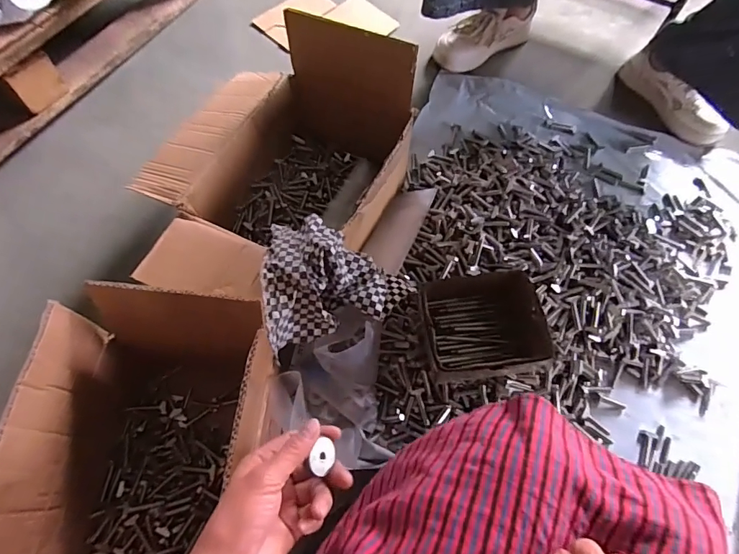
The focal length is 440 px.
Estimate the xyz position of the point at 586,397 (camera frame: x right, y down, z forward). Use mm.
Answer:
(341, 191, 719)

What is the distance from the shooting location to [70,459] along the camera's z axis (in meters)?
0.52

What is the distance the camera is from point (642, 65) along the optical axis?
39.90 inches

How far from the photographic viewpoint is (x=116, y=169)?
3.234 ft

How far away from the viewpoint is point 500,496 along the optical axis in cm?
33.7

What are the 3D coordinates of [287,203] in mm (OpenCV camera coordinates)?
(-151, -134, 793)

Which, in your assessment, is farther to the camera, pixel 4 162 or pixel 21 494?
pixel 4 162

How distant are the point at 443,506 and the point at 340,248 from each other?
371mm

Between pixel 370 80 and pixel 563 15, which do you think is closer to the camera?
pixel 370 80

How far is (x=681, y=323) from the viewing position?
801 millimetres

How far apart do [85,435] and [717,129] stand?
1.25 metres

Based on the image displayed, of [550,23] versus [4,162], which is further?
[550,23]

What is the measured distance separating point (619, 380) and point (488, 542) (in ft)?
1.76

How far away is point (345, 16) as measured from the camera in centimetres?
109.5

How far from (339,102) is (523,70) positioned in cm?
53.8

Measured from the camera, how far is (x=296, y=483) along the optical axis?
0.36 meters

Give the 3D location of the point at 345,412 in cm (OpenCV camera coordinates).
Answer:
(-3.7, 20.3, 65.7)

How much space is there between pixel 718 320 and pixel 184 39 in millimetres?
1246

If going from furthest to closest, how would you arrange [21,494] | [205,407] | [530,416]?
[205,407]
[21,494]
[530,416]

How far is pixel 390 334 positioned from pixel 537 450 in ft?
1.18

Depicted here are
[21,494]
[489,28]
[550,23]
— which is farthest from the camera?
[550,23]

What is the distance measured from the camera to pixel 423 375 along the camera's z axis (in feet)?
2.23

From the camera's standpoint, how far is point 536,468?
345mm
